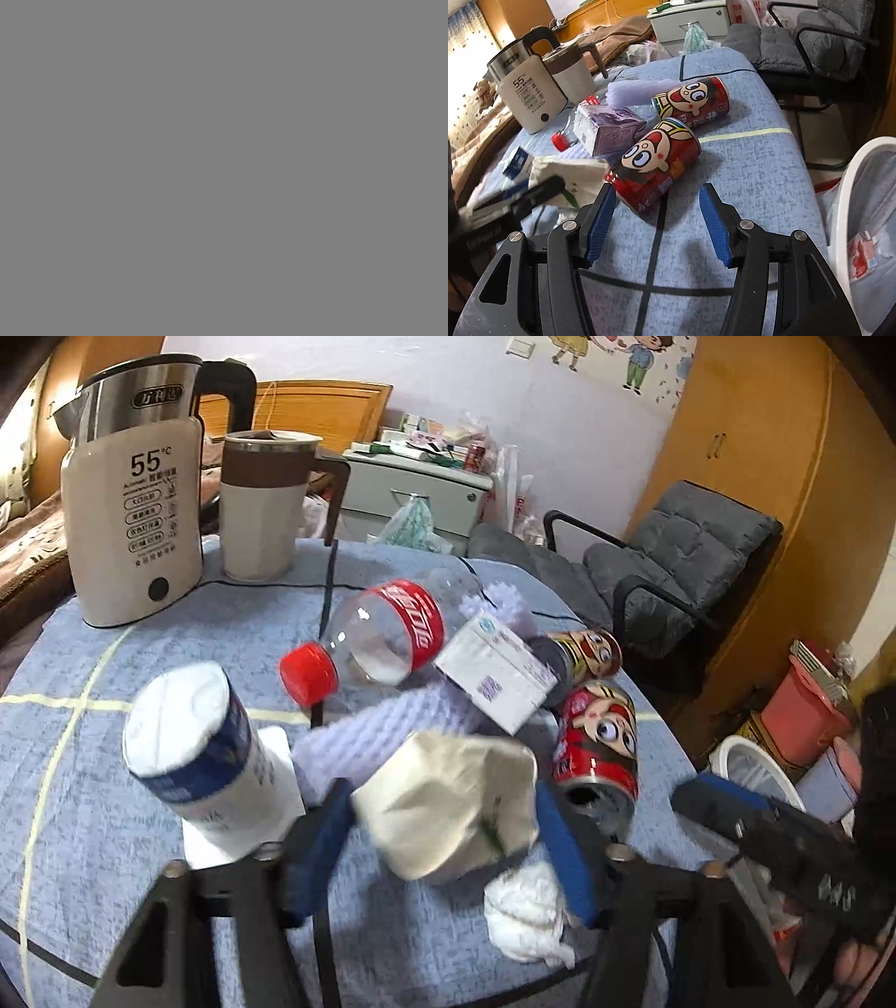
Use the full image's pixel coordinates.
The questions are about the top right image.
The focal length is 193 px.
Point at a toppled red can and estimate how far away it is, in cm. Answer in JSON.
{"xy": [657, 164], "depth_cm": 15.4}
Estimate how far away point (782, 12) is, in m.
0.74
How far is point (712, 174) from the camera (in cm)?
17.5
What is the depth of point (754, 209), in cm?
13.7
